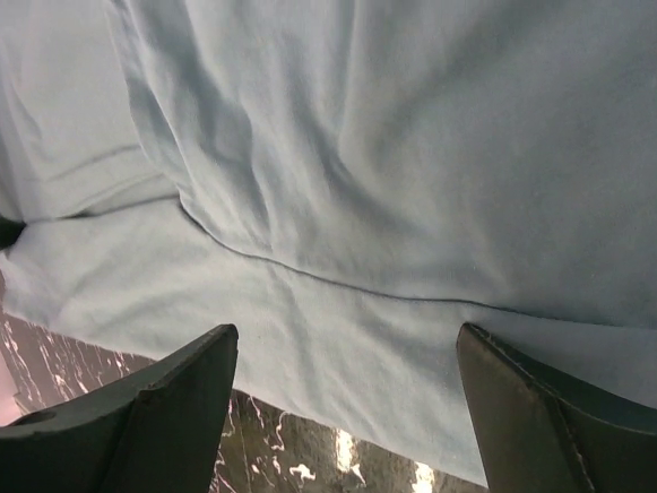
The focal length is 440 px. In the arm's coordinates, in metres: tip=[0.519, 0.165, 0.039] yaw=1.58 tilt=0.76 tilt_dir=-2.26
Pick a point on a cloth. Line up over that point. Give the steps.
Cloth: at (398, 172)
Spot straight below the gripper: (386, 305)
Gap right in the picture: about 0.005 m
Gap up in the picture: about 0.051 m
Picture right, in the arm's axes = (cos(yaw), sin(yaw)) = (cos(1.58), sin(1.58)) = (-0.009, 1.000)
Picture up, in the arm's axes = (-sin(yaw), cos(yaw)) = (-1.000, -0.009)
Move = gap right * picture right + gap up * picture up = 0.005 * (-0.009, 1.000) + 0.051 * (-1.000, -0.009) = (-0.051, 0.005) m
Goal = tip + move = (0.519, 0.165) + (-0.051, 0.005) = (0.468, 0.170) m
Distance to move = sqrt((-0.051)^2 + 0.005^2) = 0.051 m
Lined up before moving (within 0.02 m)? 0.051 >= 0.02, so no
